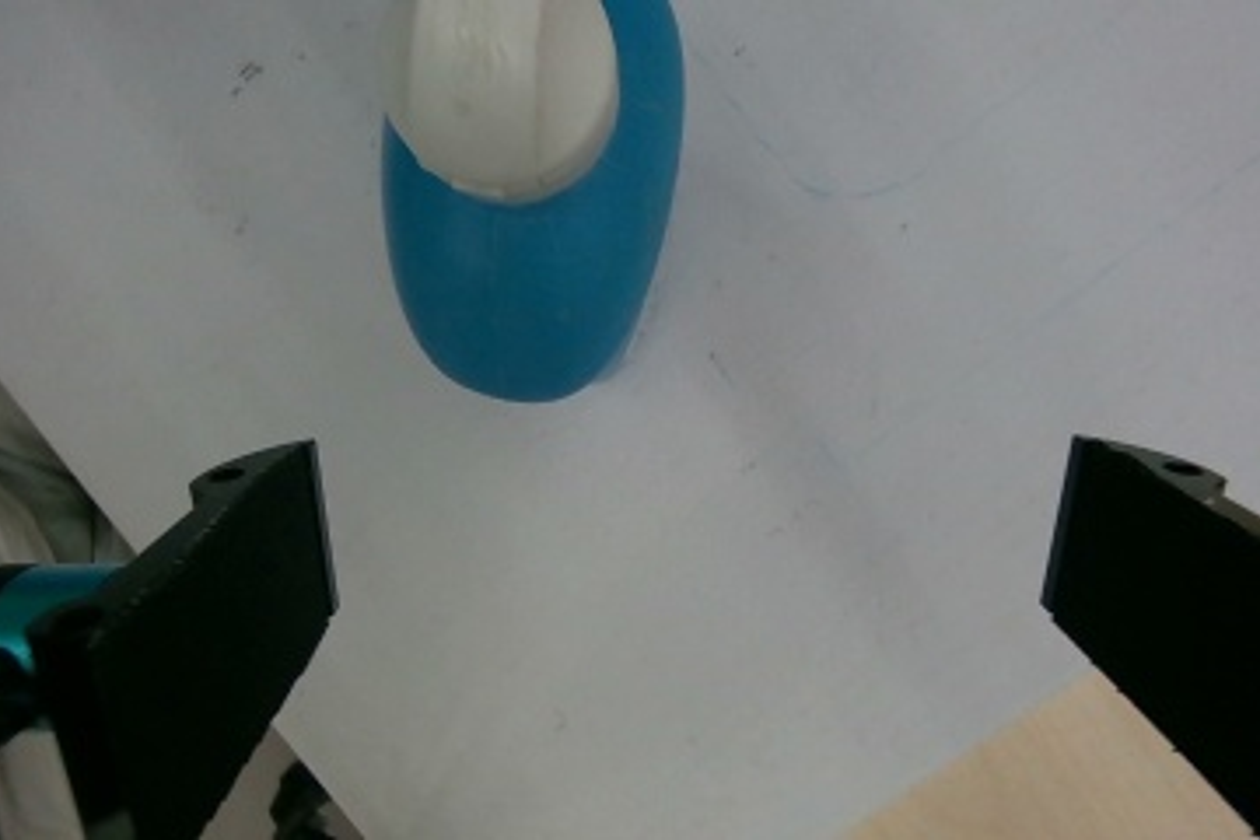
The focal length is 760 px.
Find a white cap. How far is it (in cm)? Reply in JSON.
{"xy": [498, 64], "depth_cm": 9.4}
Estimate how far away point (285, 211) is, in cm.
29.8
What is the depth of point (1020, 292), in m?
0.284
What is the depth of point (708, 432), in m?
0.297
